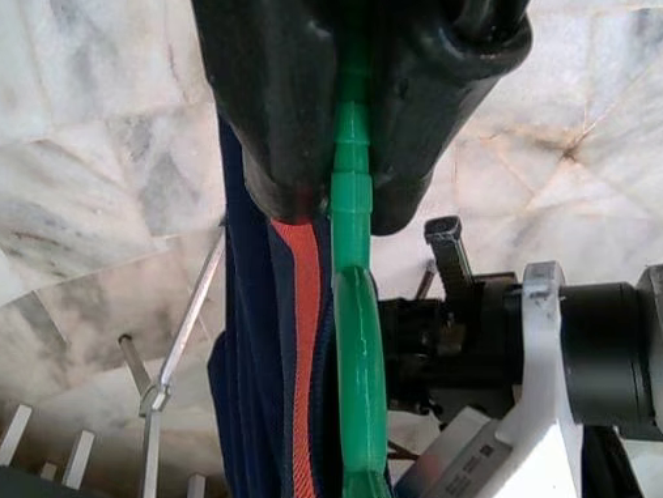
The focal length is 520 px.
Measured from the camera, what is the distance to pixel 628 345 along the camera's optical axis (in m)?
0.181

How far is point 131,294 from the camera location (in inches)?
44.48

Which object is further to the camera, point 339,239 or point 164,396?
point 164,396

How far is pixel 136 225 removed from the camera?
1012 millimetres

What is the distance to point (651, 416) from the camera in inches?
7.14

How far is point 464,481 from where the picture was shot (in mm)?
139

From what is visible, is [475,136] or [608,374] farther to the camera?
[475,136]

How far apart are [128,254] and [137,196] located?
5.85 inches

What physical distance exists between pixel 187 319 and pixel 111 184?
0.287 m

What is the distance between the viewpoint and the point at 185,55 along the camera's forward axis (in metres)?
0.818

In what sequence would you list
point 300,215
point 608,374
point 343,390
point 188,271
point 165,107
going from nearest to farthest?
point 343,390
point 300,215
point 608,374
point 165,107
point 188,271

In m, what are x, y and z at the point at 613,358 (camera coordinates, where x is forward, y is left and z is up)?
(0.182, -0.098, -0.038)

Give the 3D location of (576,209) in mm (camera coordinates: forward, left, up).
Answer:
(1090, -505, 81)

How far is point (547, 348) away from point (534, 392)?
2.0cm

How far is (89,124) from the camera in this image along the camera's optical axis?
87.3 centimetres

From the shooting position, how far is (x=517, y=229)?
43.60 inches

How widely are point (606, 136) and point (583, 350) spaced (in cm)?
93.8

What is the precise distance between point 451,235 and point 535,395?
0.246ft

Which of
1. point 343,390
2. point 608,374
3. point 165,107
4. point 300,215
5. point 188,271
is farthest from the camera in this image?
point 188,271

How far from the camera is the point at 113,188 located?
953 millimetres

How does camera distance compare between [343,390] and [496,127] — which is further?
[496,127]

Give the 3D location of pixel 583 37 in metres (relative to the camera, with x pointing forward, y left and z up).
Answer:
(0.862, -0.412, 0.347)

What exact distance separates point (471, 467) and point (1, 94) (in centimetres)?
95.1
